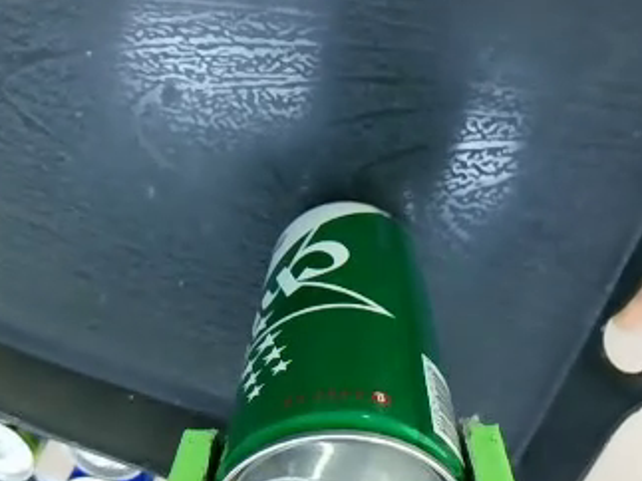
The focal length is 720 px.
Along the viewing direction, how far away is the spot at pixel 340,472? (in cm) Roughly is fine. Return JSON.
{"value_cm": 11}
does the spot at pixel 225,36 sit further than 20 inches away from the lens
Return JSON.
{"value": false}
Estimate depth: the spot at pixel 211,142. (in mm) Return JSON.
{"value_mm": 274}
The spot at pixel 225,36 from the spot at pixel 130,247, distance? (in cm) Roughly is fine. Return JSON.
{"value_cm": 10}
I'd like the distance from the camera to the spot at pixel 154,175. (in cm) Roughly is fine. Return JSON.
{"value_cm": 28}
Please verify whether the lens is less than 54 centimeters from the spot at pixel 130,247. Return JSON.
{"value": true}
